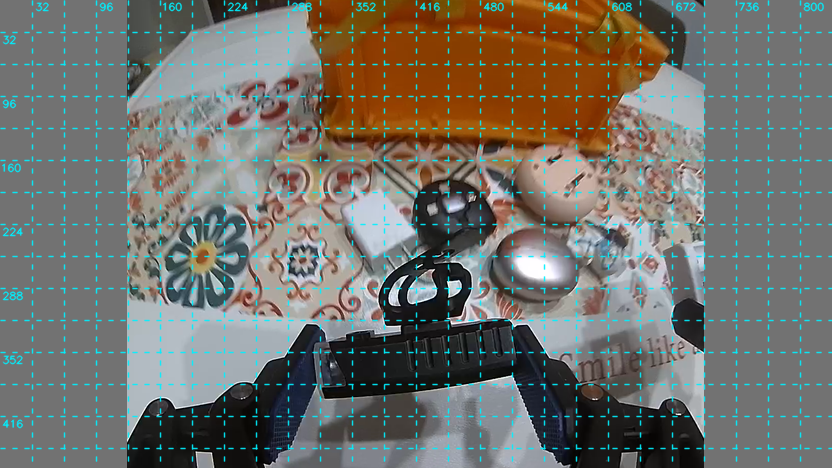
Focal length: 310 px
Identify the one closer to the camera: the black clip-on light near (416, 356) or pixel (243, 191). The black clip-on light near (416, 356)
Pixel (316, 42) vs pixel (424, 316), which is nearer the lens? Pixel (424, 316)
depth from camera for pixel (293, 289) 20.7 centimetres
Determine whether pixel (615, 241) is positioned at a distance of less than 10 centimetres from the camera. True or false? False
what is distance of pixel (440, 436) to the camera 16.6 centimetres
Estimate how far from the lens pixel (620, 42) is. 16.0 centimetres
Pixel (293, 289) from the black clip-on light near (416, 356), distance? 13.8 centimetres
